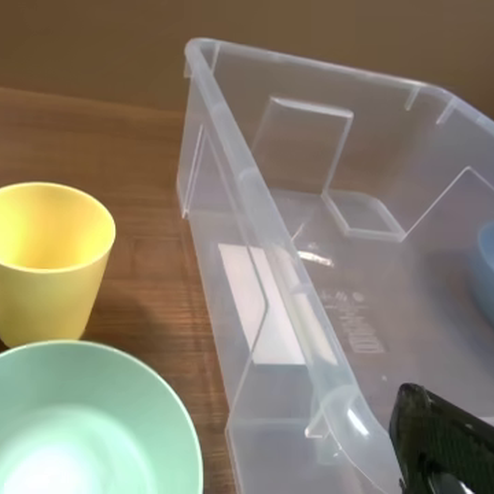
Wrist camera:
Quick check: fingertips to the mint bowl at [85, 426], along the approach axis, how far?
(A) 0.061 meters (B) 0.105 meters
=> B
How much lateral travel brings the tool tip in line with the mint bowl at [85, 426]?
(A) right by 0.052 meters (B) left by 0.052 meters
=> B
